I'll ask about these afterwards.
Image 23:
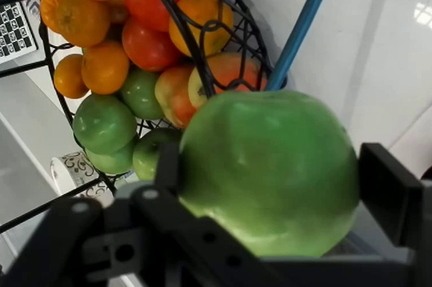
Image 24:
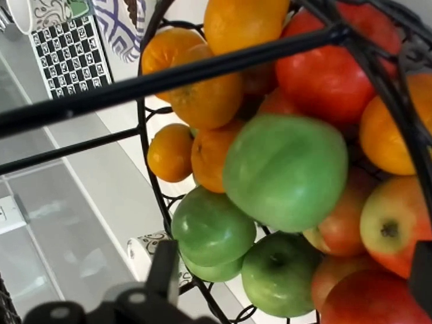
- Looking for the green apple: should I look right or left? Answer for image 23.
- left
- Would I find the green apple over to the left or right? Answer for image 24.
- right
